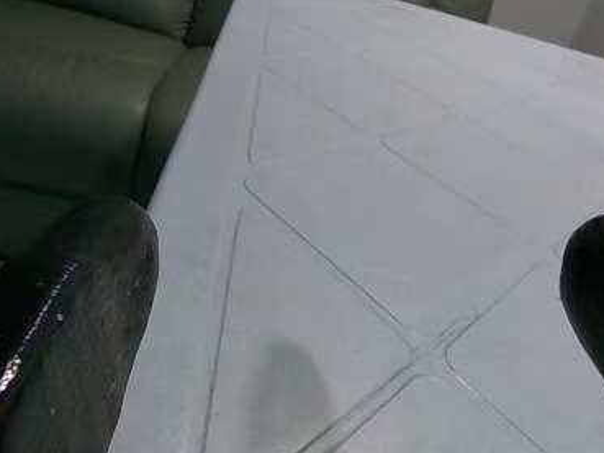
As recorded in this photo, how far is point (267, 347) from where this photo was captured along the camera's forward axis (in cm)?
21.0

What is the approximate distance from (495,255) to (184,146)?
0.501 ft

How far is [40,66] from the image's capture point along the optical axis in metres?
1.01

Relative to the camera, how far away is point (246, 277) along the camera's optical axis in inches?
9.39

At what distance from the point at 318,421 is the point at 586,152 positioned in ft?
1.22

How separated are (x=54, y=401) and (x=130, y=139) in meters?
0.97

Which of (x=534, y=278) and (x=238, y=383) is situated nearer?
(x=238, y=383)

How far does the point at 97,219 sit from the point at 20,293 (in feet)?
0.07

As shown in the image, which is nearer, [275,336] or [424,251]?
[275,336]

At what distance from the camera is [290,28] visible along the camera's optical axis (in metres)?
0.56

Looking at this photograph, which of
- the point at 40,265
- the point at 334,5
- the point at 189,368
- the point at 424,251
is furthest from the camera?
the point at 334,5

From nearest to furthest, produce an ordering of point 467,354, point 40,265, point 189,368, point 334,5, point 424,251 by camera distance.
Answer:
1. point 40,265
2. point 189,368
3. point 467,354
4. point 424,251
5. point 334,5

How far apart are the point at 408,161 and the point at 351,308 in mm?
157

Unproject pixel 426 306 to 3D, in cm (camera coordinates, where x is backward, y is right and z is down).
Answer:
(-25.3, 4.7, 3.0)

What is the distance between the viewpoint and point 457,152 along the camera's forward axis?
0.41 metres

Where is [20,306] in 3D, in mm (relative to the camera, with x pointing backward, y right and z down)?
(-69, -29, 8)

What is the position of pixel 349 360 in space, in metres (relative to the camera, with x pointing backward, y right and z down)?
(-0.216, 0.015, 0.043)

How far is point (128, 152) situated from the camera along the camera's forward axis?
1007 mm

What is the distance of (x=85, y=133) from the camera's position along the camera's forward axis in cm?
99.0

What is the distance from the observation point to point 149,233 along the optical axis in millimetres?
100

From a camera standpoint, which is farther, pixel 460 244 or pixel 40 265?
pixel 460 244

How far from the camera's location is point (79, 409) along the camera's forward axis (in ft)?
0.25

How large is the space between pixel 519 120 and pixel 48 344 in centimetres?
48.9
